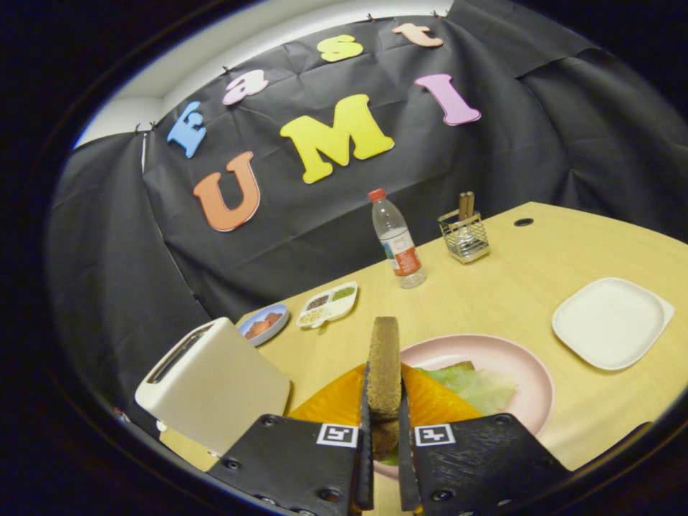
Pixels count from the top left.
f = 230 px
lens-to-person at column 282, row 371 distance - Not visible.
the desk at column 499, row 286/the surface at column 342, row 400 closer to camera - The surface at column 342, row 400.
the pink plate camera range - 0.117 m.
